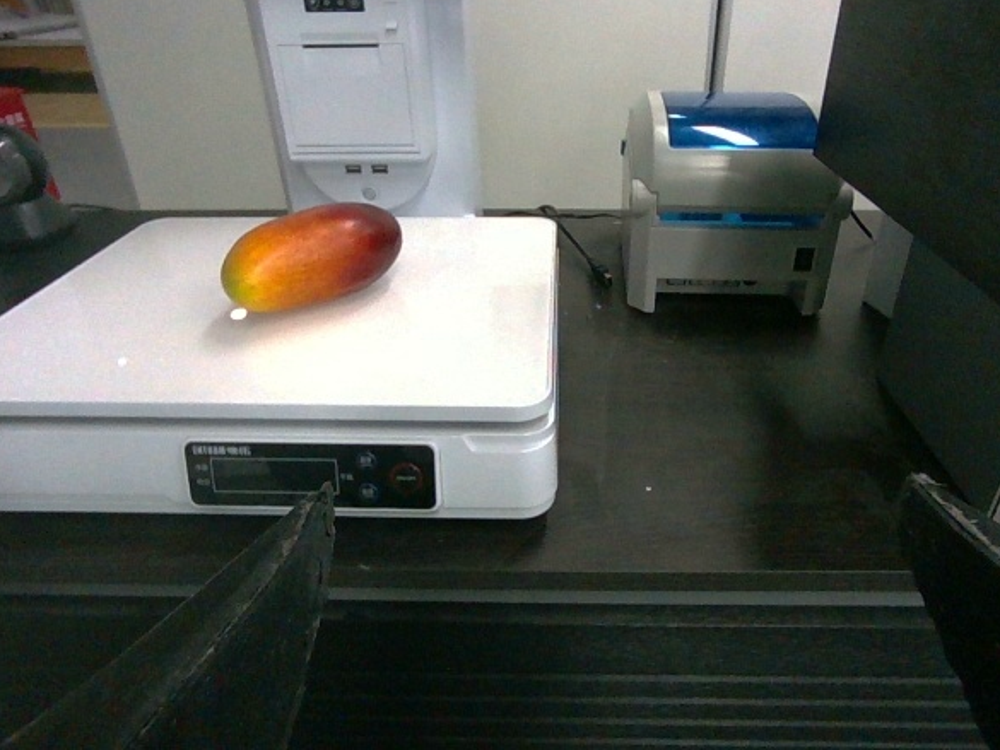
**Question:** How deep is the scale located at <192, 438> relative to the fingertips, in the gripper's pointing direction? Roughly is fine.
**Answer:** Approx. 20cm

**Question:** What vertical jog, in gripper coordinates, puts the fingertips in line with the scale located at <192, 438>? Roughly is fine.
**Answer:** 14cm down

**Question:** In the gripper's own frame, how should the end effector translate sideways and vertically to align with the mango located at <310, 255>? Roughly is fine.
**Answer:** 15cm to the left, 8cm down

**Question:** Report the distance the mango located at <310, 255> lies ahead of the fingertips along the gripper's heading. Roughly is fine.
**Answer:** Approx. 30cm

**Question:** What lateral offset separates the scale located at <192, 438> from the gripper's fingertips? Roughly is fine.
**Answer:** 19cm to the left

